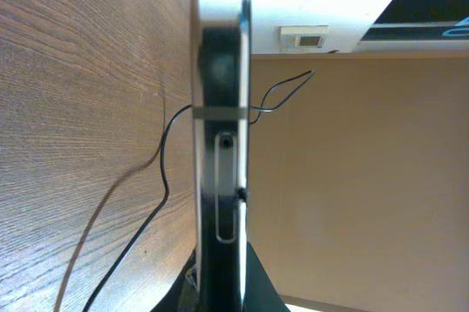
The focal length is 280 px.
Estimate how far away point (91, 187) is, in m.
0.244
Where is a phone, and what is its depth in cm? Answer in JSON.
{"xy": [220, 16], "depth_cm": 5.3}
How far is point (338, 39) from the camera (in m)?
0.766
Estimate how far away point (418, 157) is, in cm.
81.9
